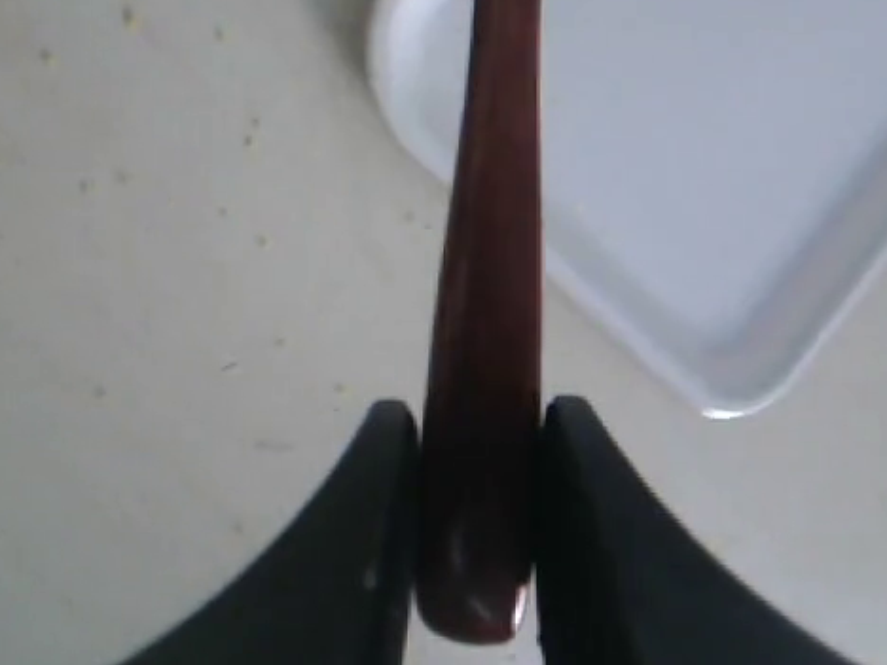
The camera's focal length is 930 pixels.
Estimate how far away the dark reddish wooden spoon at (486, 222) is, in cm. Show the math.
Actual span: about 1.1 cm
Edge pixels: (449, 220), (541, 225)
Span in the image = sqrt((541 - 449)^2 + (225 - 220)^2) = 92 px
Depth = focal length * actual span / span in the image = 930 * 1.1 / 92 = 11.1 cm
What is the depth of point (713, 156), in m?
0.30
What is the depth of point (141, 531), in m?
0.24
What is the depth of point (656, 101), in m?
0.28
